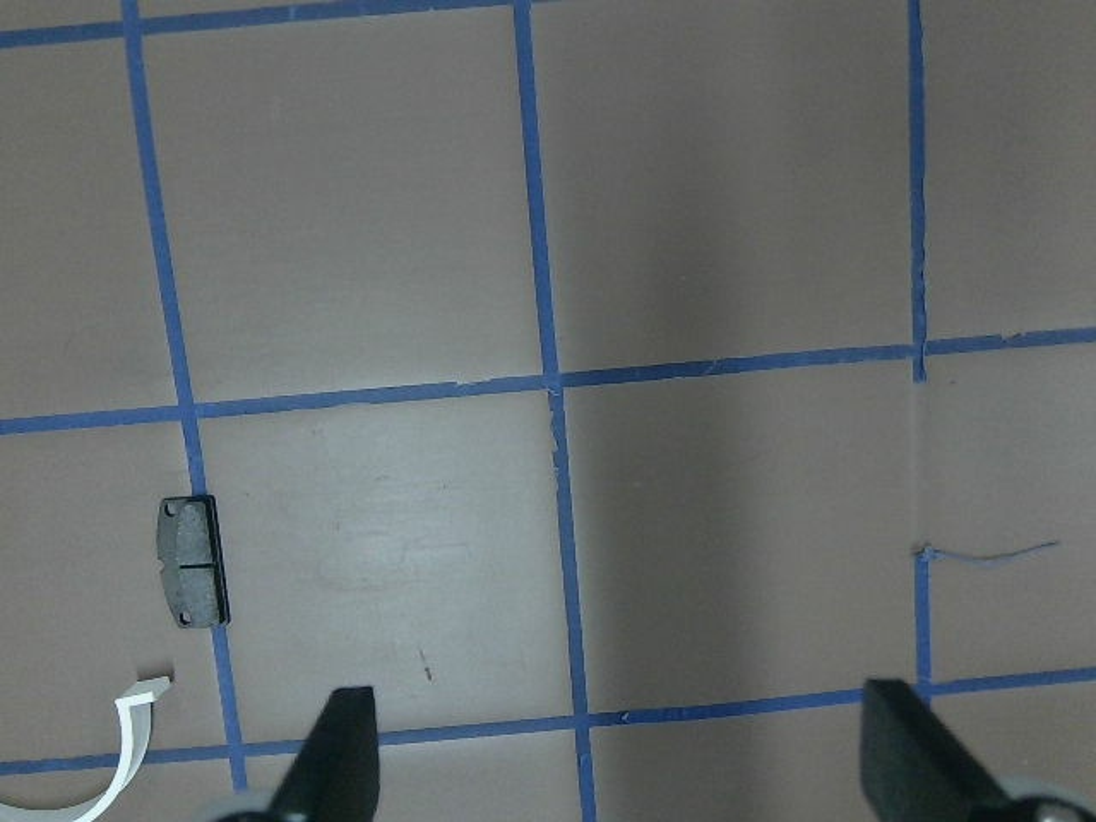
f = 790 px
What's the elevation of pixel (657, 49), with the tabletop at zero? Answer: 0 millimeters
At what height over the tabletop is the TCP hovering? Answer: 368 millimeters
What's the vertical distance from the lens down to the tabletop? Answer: 519 millimeters
